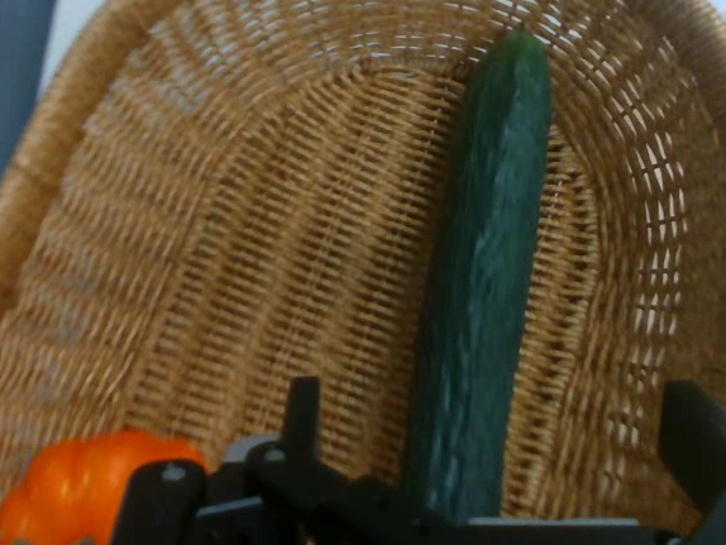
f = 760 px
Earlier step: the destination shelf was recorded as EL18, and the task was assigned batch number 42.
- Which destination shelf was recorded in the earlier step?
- The destination shelf was recorded as EL18.
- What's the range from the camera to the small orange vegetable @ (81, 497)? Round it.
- 26cm
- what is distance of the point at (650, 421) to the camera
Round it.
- 28cm
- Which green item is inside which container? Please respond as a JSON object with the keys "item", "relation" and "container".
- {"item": "cucumber", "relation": "in", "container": "wicker basket"}
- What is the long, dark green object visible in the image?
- The long, dark green object is a cucumber.
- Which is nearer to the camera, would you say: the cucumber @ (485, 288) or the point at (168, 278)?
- The cucumber @ (485, 288)
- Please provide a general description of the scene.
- The image looks down into a woven brown wicker basket containing a long, dark green cucumber. A bright orange, rounded object with a lobed surface is partly visible at the lower left. Black parts of a gripper extend into view along the lower edge and the right side.
